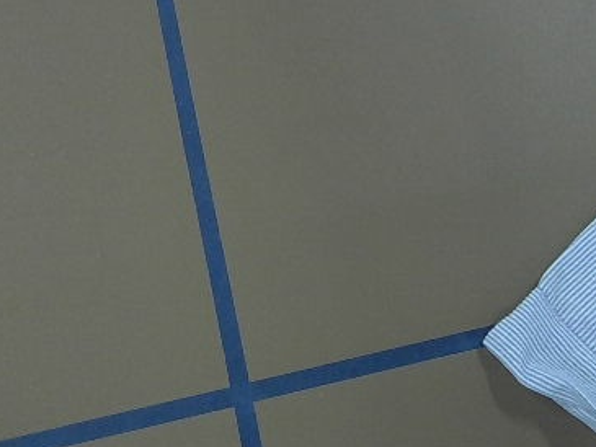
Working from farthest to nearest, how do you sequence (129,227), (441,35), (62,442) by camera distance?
(441,35) → (129,227) → (62,442)

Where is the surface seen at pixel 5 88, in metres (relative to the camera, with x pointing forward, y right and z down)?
(0.434, -0.165, -0.076)

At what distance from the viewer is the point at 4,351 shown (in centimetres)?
39.9

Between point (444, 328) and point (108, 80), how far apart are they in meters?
0.234

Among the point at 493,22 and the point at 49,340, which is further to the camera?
the point at 493,22

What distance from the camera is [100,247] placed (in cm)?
41.3

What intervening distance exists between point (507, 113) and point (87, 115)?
23.9 centimetres

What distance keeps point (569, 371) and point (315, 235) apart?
0.493ft

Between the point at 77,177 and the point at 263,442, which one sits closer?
the point at 263,442

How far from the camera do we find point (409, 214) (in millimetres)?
419

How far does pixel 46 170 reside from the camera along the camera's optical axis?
0.423 meters

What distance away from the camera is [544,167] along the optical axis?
0.426 m

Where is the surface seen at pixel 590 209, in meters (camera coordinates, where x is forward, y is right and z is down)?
(0.421, 0.165, -0.008)

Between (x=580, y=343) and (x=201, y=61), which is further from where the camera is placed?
(x=201, y=61)

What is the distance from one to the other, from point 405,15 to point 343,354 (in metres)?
0.204

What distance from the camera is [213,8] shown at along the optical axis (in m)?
0.448

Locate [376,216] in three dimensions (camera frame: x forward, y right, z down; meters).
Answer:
(0.418, 0.043, -0.004)

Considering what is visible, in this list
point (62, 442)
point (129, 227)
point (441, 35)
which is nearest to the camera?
point (62, 442)

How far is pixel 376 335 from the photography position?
403 mm

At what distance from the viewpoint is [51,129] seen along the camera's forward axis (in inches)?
16.88

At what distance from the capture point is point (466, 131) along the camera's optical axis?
43.1 cm

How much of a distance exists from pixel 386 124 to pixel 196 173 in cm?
11.1

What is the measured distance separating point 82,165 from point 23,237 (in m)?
0.049
